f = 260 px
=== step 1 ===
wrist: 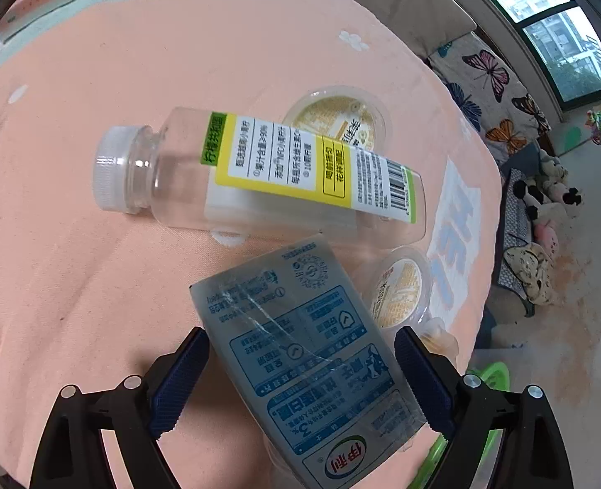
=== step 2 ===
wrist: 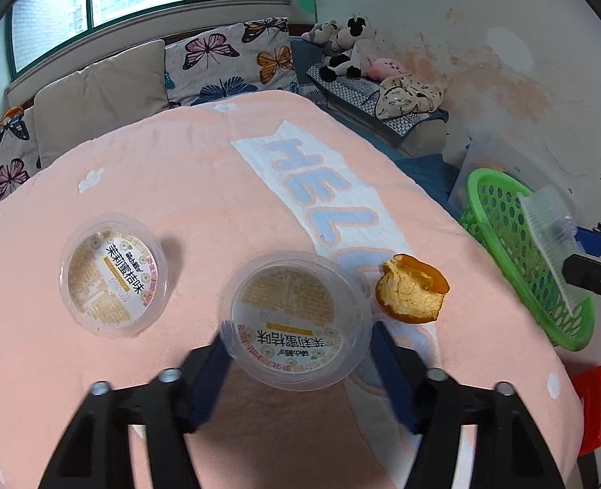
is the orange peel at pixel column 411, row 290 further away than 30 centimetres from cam no
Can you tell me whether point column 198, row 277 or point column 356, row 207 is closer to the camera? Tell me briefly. Point column 198, row 277 is nearer the lens.
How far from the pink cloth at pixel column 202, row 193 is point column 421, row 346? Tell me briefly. 20.6 centimetres or so.
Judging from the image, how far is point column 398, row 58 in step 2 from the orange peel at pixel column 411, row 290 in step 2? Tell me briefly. Close to 122.5 centimetres.
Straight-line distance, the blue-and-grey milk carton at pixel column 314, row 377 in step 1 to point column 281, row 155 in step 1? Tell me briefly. About 8.5 centimetres apart.
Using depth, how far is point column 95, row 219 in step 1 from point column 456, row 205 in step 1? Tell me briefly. Roughly 32.3 centimetres in a straight line.
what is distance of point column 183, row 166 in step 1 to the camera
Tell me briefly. Somewhere near 8.2 centimetres.
